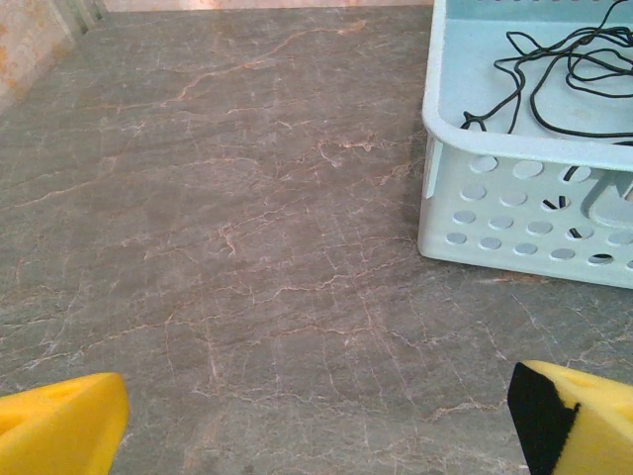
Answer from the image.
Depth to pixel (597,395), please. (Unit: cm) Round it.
7 cm

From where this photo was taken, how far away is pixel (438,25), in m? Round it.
0.18 m

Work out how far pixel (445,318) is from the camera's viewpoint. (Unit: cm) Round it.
18 cm

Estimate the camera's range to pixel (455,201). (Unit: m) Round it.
0.16 m

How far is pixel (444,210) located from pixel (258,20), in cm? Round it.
32 cm

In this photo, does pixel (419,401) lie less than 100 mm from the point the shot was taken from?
nope

